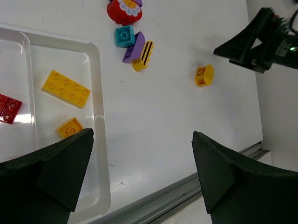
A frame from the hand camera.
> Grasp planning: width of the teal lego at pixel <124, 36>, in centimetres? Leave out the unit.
3.8
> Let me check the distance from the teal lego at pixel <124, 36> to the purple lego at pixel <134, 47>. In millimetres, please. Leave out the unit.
31
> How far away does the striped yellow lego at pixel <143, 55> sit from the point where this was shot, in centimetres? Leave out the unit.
36.3
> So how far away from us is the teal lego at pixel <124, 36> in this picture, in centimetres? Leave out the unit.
35.5
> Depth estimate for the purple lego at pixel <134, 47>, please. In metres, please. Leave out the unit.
0.349
